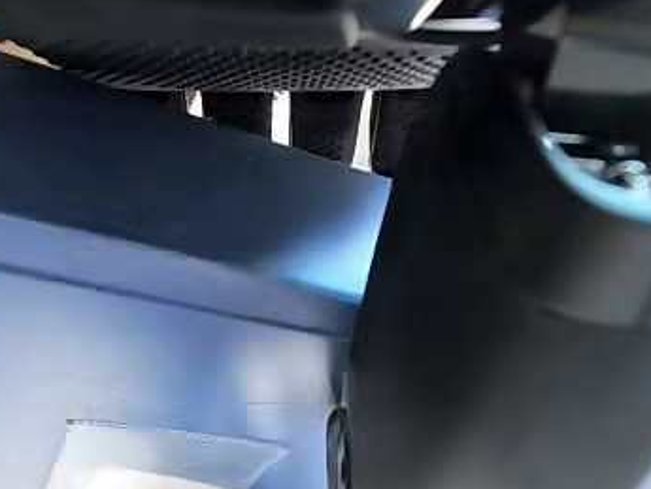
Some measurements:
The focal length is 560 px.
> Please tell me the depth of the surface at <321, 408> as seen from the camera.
105 mm
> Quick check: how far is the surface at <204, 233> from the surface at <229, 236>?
4 mm
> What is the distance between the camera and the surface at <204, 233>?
80 mm
